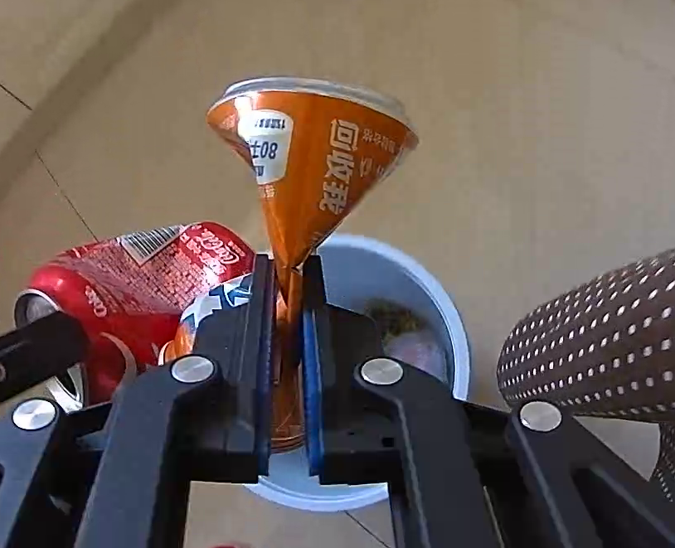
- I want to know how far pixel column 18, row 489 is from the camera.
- Around 5.2 centimetres.
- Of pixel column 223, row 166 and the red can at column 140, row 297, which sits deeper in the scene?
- Pixel column 223, row 166.
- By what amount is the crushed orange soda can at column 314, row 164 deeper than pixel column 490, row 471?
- Around 3.0 centimetres.
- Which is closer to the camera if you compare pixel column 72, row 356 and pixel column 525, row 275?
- Pixel column 72, row 356.
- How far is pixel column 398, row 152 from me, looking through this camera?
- Around 11.6 centimetres.
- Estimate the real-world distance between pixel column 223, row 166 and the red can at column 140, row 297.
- Around 65.6 centimetres.
